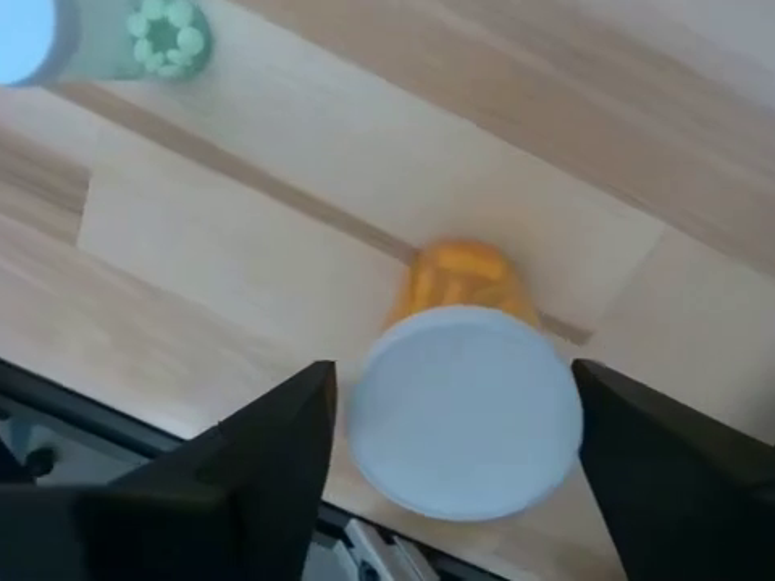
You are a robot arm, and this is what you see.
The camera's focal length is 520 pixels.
> The white cap located at (465, 404) width? Tell me briefly.
I'd say 4.2 cm.
